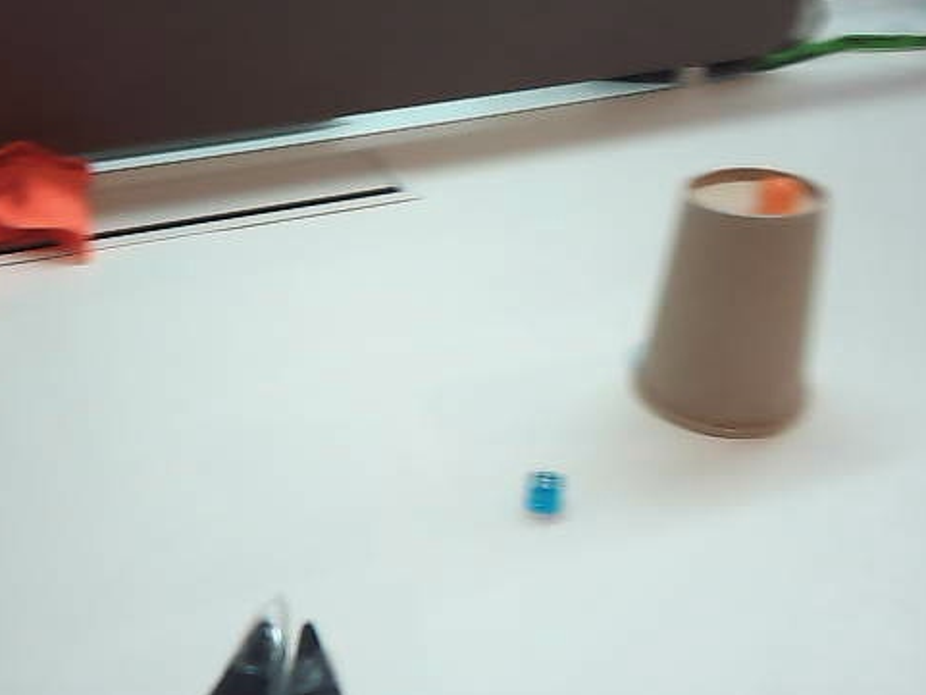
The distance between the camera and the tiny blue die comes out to 32.2 centimetres.
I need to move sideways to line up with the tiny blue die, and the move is 7.3 centimetres to the right.
